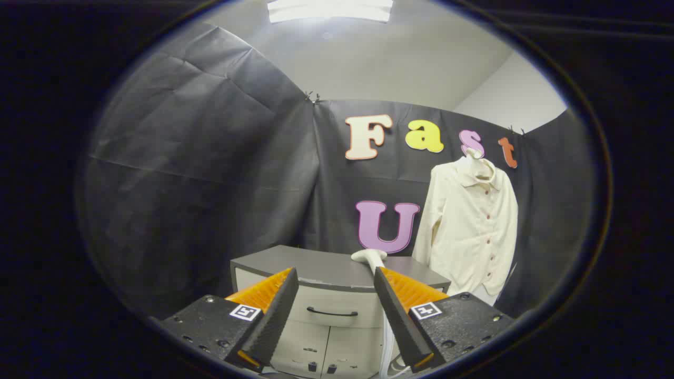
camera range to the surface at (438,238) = 437 mm.
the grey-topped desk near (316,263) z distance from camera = 433 mm.
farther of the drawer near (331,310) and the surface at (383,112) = The surface at (383,112).
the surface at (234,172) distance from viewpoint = 475 mm.
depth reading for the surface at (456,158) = 820 mm.
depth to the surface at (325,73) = 1700 mm.
